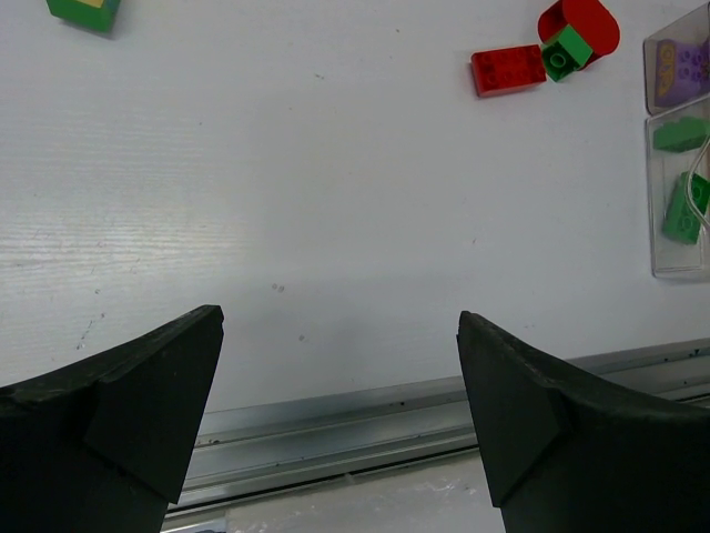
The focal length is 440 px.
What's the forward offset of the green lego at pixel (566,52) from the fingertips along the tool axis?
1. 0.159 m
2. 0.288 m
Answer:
2.
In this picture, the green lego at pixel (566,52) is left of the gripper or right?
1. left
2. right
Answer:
2.
